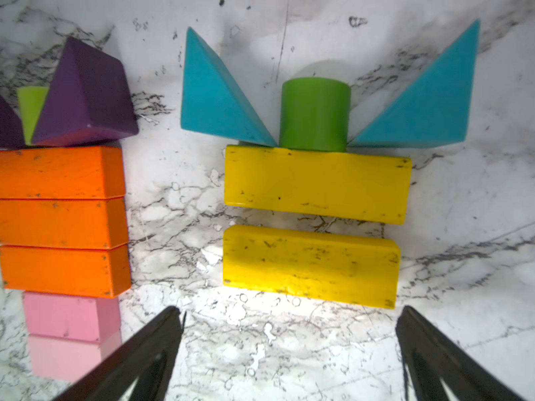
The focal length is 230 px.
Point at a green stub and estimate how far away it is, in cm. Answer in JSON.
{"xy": [314, 115], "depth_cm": 10.4}
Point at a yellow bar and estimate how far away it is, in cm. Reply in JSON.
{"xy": [317, 183], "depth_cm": 10.9}
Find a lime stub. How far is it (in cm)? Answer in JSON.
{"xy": [32, 103], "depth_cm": 12.7}
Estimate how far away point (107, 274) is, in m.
0.138
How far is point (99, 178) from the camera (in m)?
0.132
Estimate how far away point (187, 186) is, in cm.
13.8
